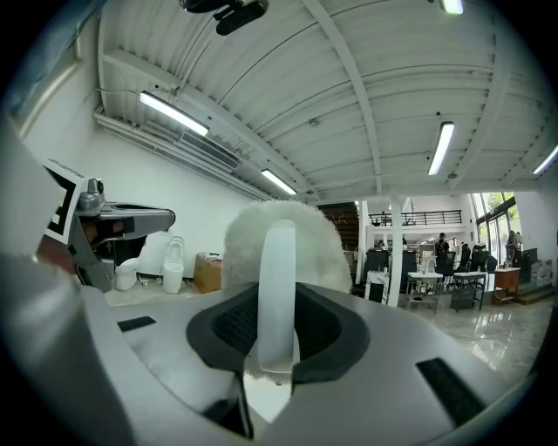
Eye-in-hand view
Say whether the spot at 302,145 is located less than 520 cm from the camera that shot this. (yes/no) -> Yes.
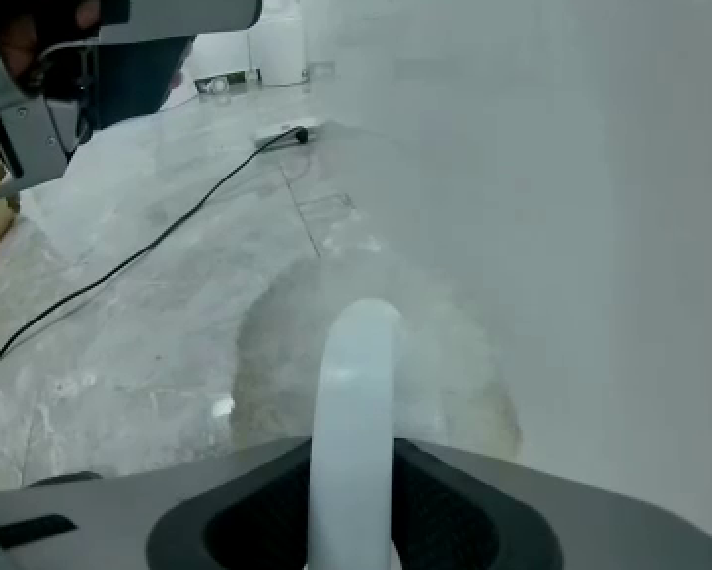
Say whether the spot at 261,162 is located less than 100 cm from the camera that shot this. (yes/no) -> Yes.
